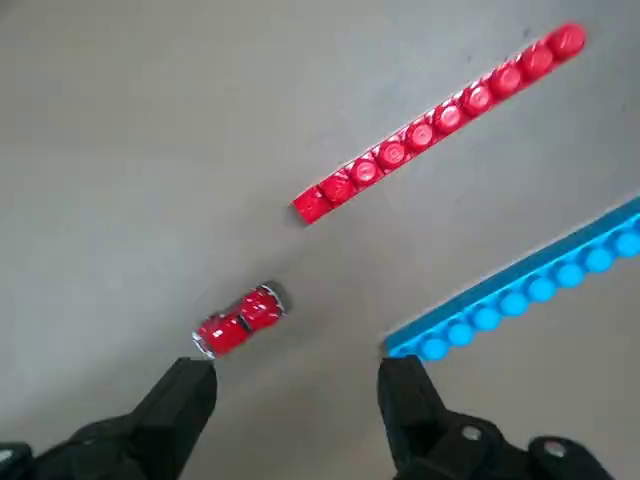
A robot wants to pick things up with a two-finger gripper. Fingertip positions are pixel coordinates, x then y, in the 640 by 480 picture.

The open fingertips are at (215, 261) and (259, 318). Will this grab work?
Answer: No

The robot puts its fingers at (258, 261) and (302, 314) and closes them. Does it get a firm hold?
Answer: No

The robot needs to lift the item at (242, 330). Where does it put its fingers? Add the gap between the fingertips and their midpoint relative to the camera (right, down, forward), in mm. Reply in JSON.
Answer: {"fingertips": [[221, 301], [250, 342]], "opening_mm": 62, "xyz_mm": [-104, 93, 463]}

